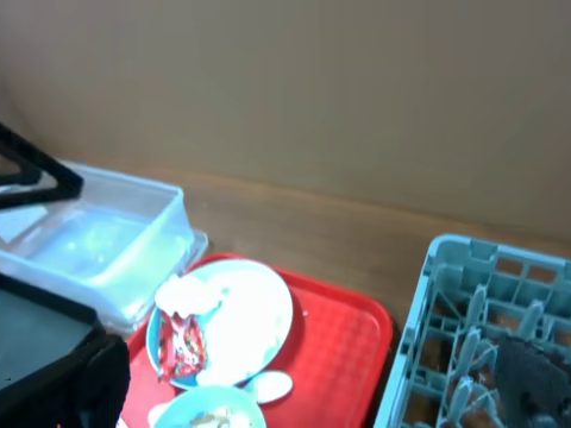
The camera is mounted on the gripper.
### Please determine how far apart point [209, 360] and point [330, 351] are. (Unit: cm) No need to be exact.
Around 14cm

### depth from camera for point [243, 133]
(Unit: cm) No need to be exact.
Around 67cm

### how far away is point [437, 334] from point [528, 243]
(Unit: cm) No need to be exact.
Around 22cm

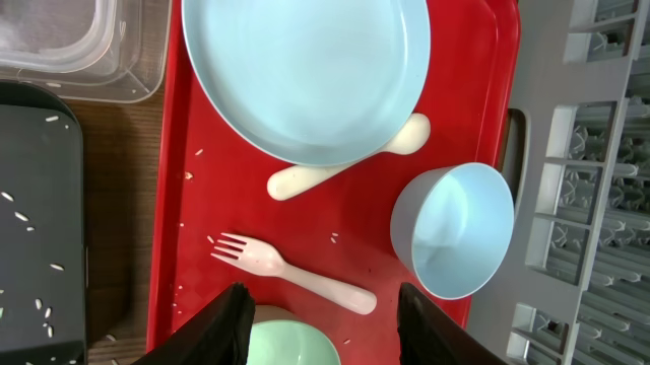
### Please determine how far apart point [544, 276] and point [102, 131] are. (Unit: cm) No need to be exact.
Around 37cm

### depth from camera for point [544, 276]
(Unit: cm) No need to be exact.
Around 30cm

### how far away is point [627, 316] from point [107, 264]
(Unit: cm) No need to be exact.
Around 55cm

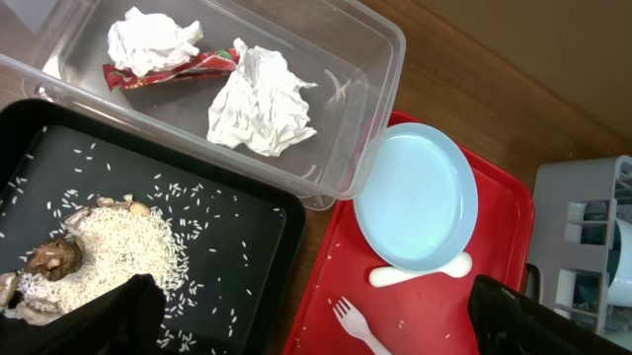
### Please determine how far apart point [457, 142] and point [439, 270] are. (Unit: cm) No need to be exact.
Around 18cm

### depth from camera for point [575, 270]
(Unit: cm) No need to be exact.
Around 41cm

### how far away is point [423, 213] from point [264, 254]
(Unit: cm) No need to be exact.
Around 21cm

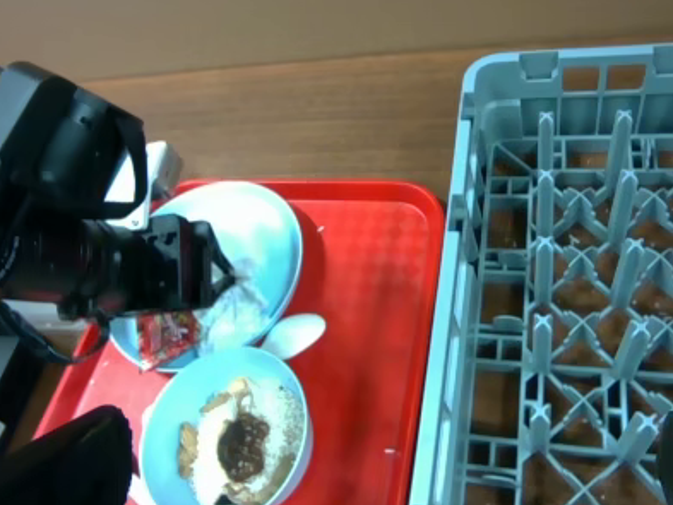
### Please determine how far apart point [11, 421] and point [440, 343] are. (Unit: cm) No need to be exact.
Around 38cm

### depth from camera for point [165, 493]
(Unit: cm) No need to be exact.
Around 38cm

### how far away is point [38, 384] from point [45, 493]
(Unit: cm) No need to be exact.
Around 49cm

